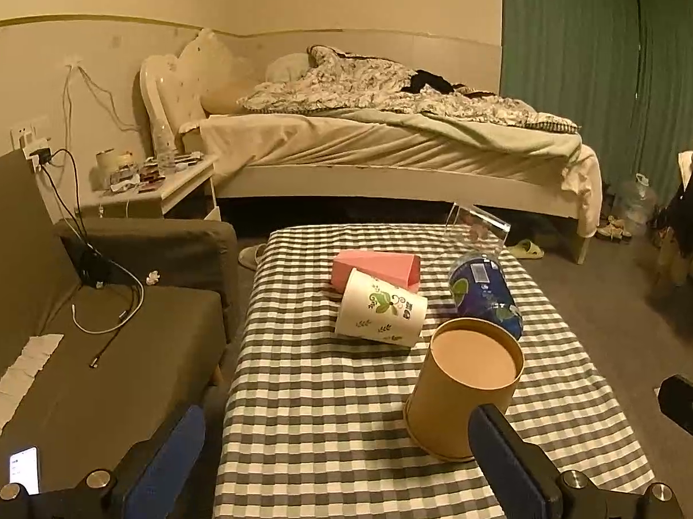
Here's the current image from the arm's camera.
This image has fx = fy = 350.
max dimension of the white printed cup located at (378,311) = 80 millimetres.
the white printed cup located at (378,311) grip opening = 57 millimetres.
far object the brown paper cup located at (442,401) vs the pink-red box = The pink-red box.
